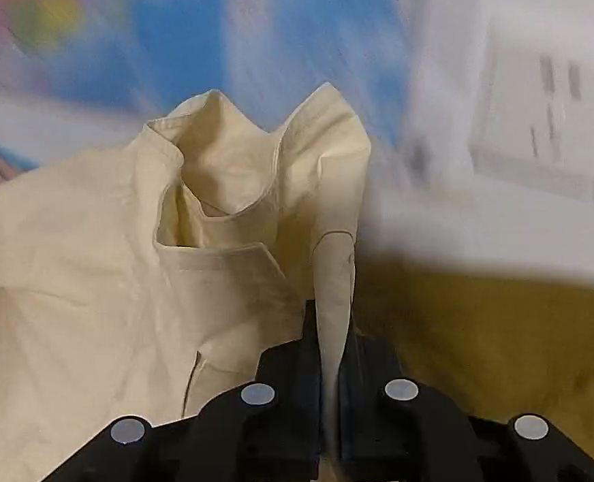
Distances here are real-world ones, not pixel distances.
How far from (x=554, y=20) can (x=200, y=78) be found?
253mm

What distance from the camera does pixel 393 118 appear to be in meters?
0.263

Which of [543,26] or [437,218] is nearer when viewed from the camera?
[543,26]

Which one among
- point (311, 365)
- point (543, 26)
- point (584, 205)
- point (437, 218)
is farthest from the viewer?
point (437, 218)

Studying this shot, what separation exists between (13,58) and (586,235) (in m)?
0.615

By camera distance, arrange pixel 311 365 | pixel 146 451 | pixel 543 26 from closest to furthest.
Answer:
pixel 146 451 → pixel 311 365 → pixel 543 26

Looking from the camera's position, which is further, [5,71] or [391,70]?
[5,71]

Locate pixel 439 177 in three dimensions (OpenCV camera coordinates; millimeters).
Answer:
(97, -43, 276)

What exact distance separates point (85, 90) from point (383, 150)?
305 mm

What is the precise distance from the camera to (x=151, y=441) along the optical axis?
0.074 m

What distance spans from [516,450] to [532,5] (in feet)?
0.722

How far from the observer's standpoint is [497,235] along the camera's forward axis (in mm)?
274

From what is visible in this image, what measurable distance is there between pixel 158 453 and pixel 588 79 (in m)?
0.255

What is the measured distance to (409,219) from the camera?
0.290 metres

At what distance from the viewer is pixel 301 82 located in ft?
0.903

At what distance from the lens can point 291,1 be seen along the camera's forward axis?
0.789 ft

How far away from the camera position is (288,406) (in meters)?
0.084

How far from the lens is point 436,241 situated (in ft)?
0.926

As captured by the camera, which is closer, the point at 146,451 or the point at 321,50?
the point at 146,451

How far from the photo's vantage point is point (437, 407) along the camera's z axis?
7.7cm

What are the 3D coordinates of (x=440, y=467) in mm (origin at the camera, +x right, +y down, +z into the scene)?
(24, 40, 63)

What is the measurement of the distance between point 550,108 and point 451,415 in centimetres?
20.9

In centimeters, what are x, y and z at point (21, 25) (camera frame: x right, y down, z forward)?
(-32.3, -23.6, 36.3)
